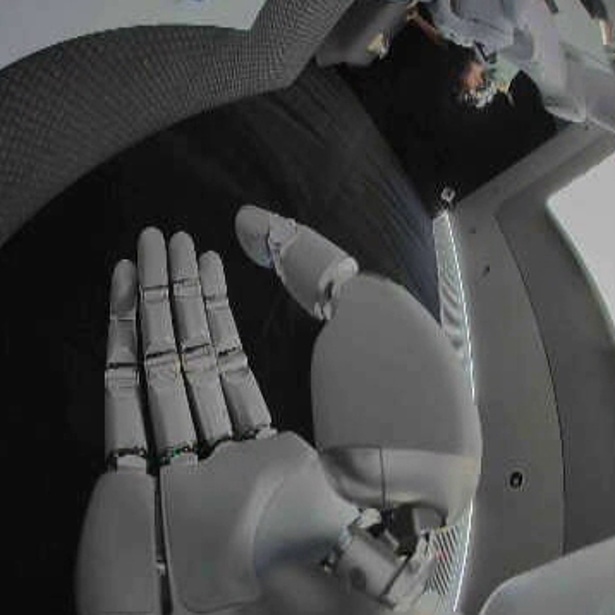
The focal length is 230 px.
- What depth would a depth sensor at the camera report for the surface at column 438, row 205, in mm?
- About 2529 mm.
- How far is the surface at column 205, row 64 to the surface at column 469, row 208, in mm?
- About 3015 mm.
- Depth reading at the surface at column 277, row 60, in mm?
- About 413 mm.
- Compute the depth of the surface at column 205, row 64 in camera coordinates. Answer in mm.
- About 238 mm.
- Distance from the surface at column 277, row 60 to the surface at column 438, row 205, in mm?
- About 2764 mm.
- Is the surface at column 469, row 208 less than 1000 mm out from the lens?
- No.
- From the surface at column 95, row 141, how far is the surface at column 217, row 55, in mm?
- About 204 mm.
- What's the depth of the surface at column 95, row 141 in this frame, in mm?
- About 158 mm.
